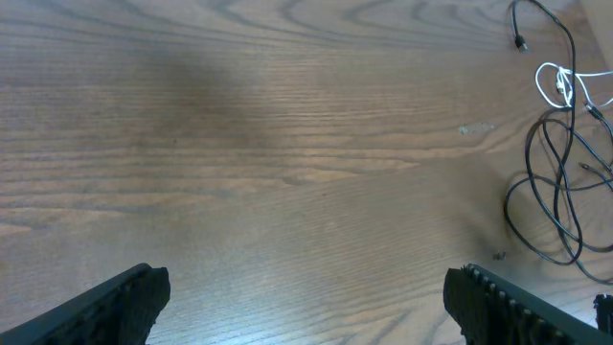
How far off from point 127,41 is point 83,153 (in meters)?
0.137

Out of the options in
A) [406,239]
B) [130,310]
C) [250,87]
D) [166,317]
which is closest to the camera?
[130,310]

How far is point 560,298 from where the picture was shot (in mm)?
486

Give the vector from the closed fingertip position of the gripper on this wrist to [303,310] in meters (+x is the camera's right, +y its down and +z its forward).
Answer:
(-0.006, 0.118, 0.247)

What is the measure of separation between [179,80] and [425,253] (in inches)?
14.93

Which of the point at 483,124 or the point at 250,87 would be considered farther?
the point at 483,124

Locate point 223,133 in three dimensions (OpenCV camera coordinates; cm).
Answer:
(-9.9, -4.5, 36.0)

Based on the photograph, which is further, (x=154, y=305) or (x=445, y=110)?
(x=445, y=110)

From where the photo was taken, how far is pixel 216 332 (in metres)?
0.307

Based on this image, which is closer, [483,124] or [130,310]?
[130,310]

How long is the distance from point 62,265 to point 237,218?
0.160 m

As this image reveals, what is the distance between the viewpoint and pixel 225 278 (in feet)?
1.057

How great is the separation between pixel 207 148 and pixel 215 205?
6.6cm

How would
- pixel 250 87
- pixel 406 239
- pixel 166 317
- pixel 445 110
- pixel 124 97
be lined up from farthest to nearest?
1. pixel 445 110
2. pixel 406 239
3. pixel 250 87
4. pixel 124 97
5. pixel 166 317

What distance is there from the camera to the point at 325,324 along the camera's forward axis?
1.138 feet

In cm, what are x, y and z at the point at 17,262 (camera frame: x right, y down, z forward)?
(-25.2, 7.7, 26.7)

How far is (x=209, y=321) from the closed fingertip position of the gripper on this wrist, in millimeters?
260

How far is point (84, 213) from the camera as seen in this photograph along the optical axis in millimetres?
292

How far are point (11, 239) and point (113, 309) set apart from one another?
29.2 centimetres

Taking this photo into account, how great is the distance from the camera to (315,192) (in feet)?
1.254

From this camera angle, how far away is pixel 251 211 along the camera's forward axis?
13.75 inches

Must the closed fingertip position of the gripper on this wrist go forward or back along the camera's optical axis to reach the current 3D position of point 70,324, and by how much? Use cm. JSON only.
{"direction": "back", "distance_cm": 3.6}

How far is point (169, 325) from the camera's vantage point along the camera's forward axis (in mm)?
294

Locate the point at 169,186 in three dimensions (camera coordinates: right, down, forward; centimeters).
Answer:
(-14.7, 1.4, 32.5)

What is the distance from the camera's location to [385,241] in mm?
400

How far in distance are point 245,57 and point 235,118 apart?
85 mm

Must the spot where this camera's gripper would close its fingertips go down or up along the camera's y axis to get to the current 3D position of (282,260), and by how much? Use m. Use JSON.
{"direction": "down", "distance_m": 0.064}
